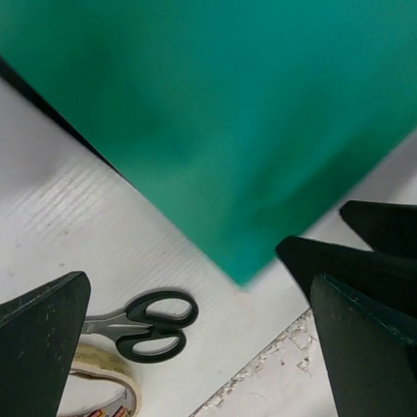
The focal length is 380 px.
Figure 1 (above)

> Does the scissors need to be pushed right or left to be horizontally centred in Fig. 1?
right
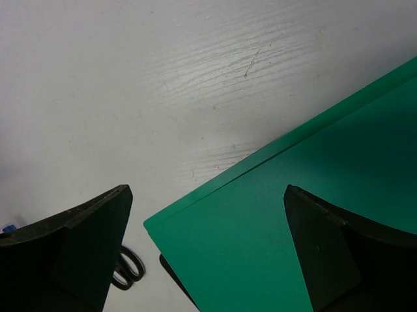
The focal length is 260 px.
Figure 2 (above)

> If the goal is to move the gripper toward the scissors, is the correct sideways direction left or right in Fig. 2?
left
